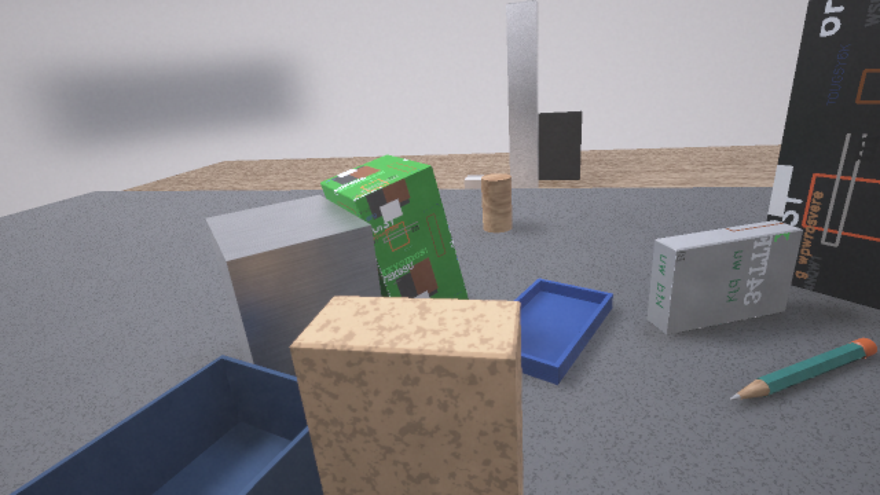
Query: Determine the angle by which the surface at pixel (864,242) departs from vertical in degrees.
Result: 0 deg
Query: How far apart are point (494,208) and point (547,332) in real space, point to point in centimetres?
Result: 19 centimetres
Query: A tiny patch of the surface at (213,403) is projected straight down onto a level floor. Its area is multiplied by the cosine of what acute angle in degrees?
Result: 90 deg
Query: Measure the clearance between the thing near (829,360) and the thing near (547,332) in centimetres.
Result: 7 centimetres
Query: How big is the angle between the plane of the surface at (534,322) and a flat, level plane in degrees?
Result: 0 deg
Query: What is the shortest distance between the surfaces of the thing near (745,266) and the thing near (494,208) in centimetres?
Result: 19 centimetres
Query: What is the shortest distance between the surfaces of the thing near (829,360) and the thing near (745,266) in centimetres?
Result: 4 centimetres
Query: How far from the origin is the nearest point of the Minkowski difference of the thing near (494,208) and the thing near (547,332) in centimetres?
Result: 13 centimetres
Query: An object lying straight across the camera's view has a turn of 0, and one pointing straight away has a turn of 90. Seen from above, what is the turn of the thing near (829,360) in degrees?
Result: 20 deg
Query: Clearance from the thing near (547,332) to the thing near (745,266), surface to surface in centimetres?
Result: 2 centimetres
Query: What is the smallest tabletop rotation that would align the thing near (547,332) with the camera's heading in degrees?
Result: 38 deg
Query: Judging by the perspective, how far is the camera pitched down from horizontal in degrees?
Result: 21 deg
